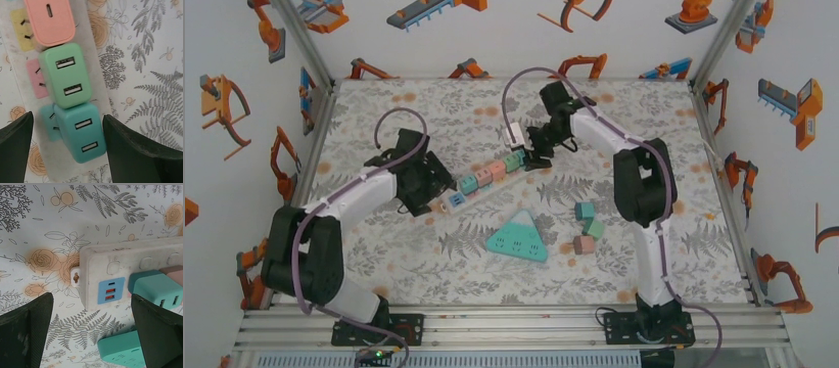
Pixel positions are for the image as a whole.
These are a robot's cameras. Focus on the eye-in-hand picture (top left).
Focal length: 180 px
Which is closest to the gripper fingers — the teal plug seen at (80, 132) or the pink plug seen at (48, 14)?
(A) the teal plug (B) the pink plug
(A)
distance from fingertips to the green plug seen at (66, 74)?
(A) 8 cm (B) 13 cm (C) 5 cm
(C)
